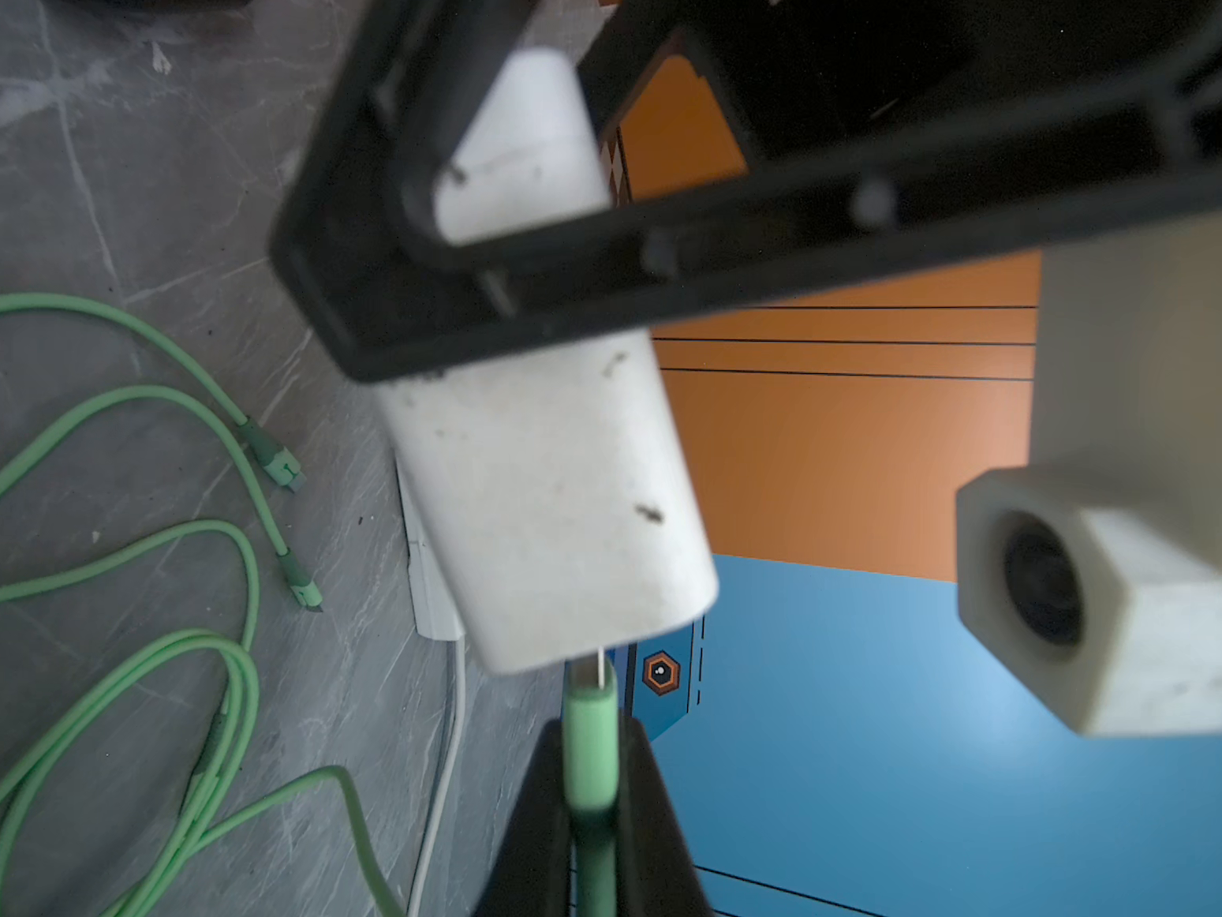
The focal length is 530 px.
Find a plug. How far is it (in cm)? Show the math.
Pixel: (275, 462)
Endpoints: (241, 425), (301, 486)
Size in the image = √((301 - 241)² + (486 - 425)²) = 86 px
Physical size ≈ 3.4 cm
Distance from the camera = focal length × physical size / size in the image = 530 × 3.4 / 86 = 21.0 cm
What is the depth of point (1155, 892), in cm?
49.9
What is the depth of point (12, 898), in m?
0.14
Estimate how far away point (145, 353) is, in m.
0.17
